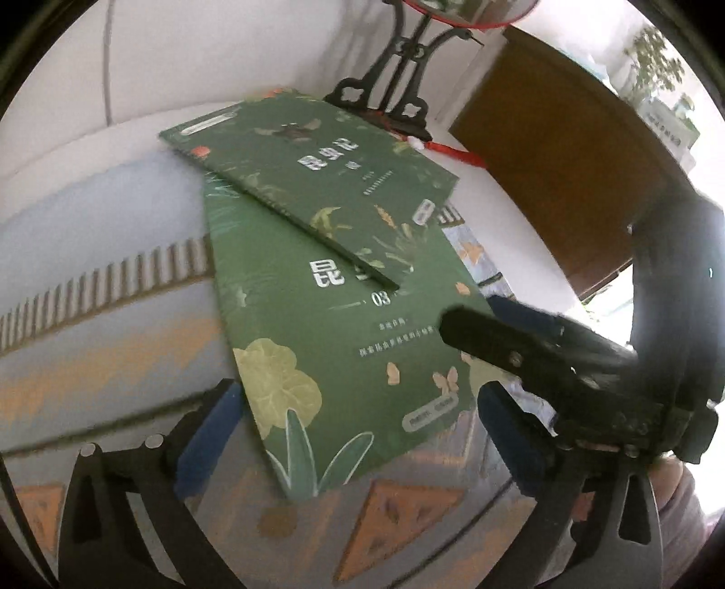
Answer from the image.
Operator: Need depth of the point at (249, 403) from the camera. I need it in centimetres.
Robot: 10.9 centimetres
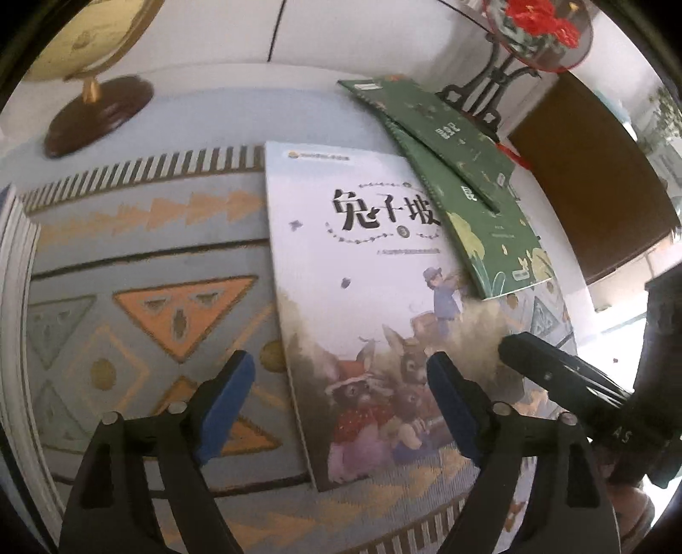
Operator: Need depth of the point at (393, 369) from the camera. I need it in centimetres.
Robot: 13.8 centimetres
